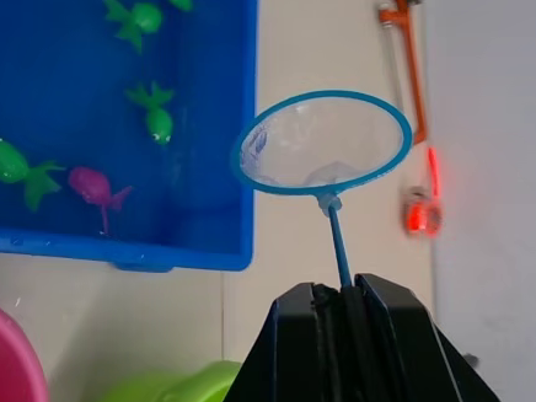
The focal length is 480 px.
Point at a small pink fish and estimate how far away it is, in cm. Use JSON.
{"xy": [90, 182], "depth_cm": 26.1}
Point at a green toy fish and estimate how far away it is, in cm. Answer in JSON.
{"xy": [144, 20], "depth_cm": 29.7}
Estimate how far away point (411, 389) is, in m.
0.060
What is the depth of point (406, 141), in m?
0.210
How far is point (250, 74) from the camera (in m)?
0.278
